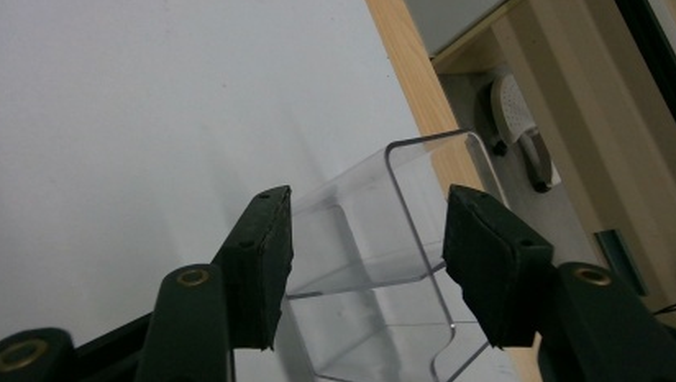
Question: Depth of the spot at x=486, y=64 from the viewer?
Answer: 166.1cm from the camera.

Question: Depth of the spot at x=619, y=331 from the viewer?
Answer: 5.4cm from the camera.

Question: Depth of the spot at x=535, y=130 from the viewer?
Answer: 172.2cm from the camera.

